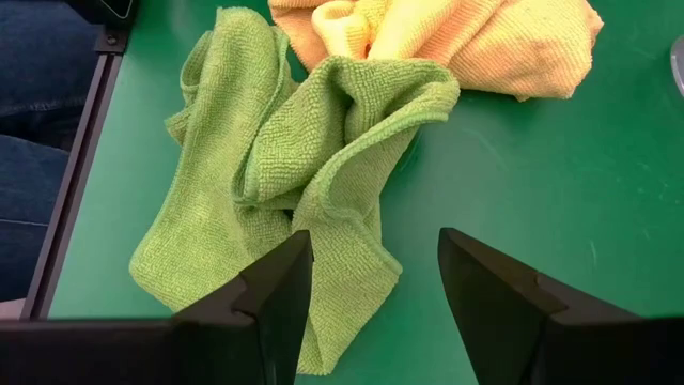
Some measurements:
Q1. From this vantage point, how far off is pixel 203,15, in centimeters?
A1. 26.6 centimeters.

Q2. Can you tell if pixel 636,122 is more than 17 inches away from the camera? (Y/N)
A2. N.

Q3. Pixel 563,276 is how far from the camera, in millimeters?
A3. 201 millimeters.

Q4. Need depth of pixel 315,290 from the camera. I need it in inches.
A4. 7.0 inches.

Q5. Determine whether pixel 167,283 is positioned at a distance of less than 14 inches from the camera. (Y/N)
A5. Y.

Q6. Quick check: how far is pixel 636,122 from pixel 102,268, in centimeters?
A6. 35.7 centimeters.

